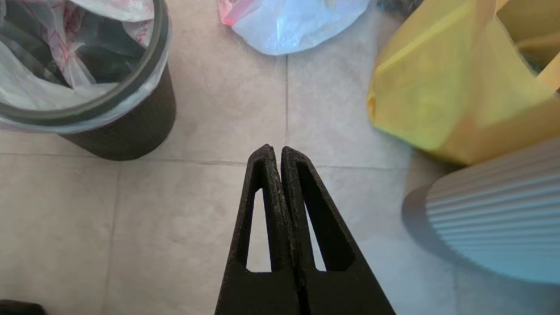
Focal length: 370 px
| depth to the point at x=413, y=188 | 693 mm |
| the point at x=494, y=133 distance to camera | 499 mm |
| deeper of the point at x=189, y=255 and the point at x=20, y=99 | The point at x=189, y=255 |
| proximity winner the point at x=457, y=155 vs the point at x=489, y=231 | The point at x=489, y=231 |
| line length the point at x=489, y=231 to the point at x=413, y=188 | 225 mm |
| the point at x=256, y=30 camera distance | 657 mm |
| range the point at x=20, y=99 to the point at x=256, y=30 | 397 mm |
